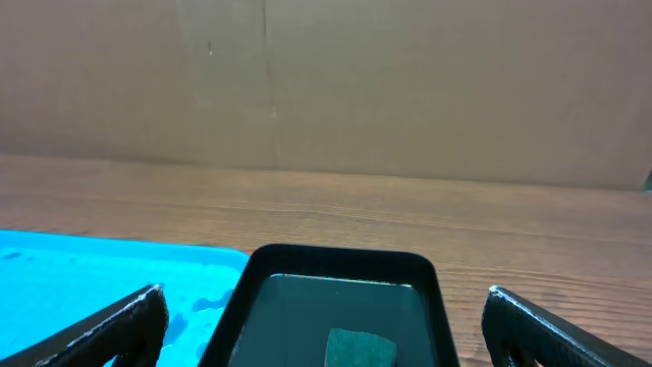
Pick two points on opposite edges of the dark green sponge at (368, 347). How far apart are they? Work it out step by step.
Actual span ≈ 5.4 cm
Endpoints: (326, 347), (395, 347)
Span in the image = 395 - 326 = 69 px
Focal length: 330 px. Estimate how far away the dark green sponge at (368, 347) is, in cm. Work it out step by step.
Distance from the camera = focal length × actual span / span in the image = 330 × 5.4 / 69 = 25.8 cm
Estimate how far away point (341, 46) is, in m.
0.537
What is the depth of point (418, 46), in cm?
52.2
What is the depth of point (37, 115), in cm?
69.0
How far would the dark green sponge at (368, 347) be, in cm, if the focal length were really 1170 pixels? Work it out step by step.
Distance from the camera = focal length × actual span / span in the image = 1170 × 5.4 / 69 = 91.6 cm
